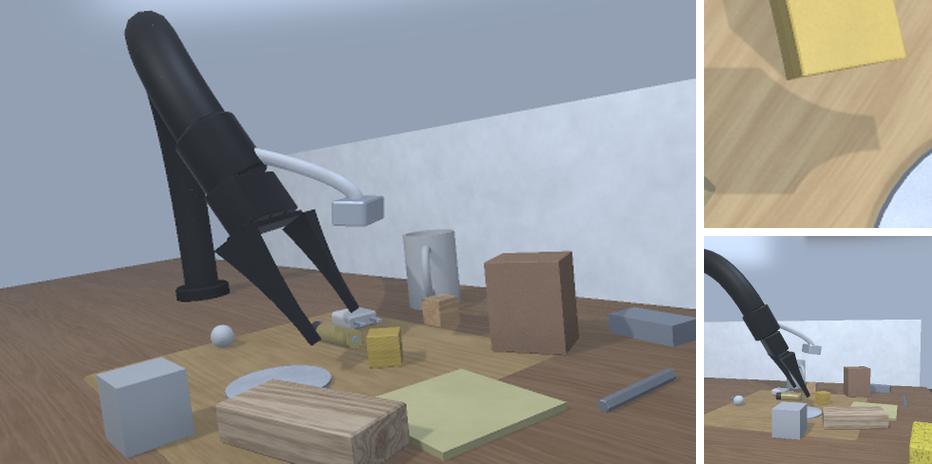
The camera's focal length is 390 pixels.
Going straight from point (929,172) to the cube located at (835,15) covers 68 millimeters.
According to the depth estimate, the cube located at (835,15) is 101 millimeters from the camera.
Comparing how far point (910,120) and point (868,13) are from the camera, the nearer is point (868,13).
